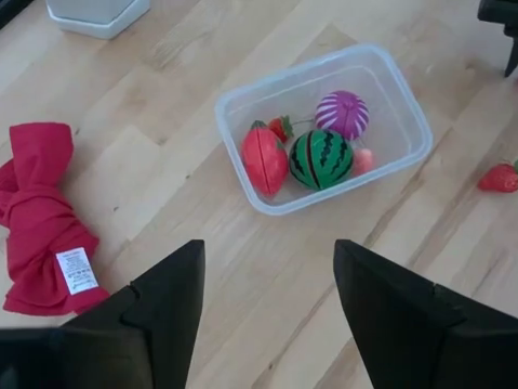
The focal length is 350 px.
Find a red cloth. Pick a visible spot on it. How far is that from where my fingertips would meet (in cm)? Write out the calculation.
Where the fingertips would meet: at (273, 258), depth: about 11.0 cm
Red cloth: at (23, 201), depth: about 32.3 cm
Ahead = object depth - fingertip depth = 32.3 - 11.0 = 21.3 cm
Right of the fingertips: about -21.2 cm
Down from the fingertips: about -1.6 cm
Straight-line distance = sqrt(ahead^2 + right^2 + down^2) = sqrt(21.3^2 + (-21.2)^2 + (-1.6)^2) = 30.1 cm
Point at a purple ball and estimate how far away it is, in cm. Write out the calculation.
Location: (342, 117)
Opposite edges: (319, 104), (368, 123)
Apparent size = sqrt((368 - 319)^2 + (123 - 104)^2) = 53 px
Real size: about 5.3 cm
Distance from the camera = focal length * real size / apparent size = 350 * 5.3 / 53 = 35.0 cm
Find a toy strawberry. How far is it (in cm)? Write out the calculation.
Location: (508, 178)
Opposite edges: (507, 163), (510, 192)
Apparent size = sqrt((510 - 507)^2 + (192 - 163)^2) = 29 px
Real size: about 3.1 cm
Distance from the camera = focal length * real size / apparent size = 350 * 3.1 / 29 = 37.4 cm
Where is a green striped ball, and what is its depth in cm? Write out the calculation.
Location: (320, 160)
Opposite edges: (290, 159), (353, 159)
Apparent size = 353 - 290 = 63 px
Real size: about 5.9 cm
Distance from the camera = focal length * real size / apparent size = 350 * 5.9 / 63 = 32.8 cm
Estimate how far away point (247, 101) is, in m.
0.327
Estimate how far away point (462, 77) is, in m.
0.410
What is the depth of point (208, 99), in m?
0.404
